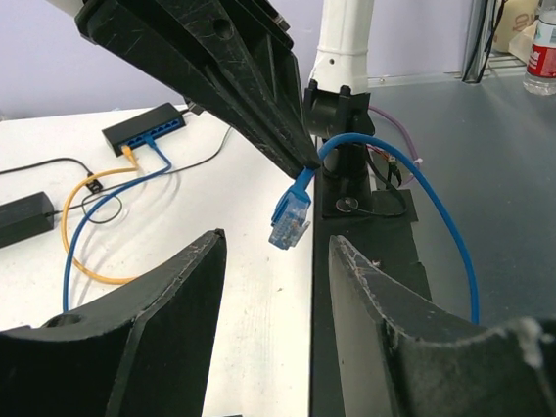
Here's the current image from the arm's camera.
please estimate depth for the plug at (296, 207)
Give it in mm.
About 141 mm from the camera.
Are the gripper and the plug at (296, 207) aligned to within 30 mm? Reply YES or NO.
YES
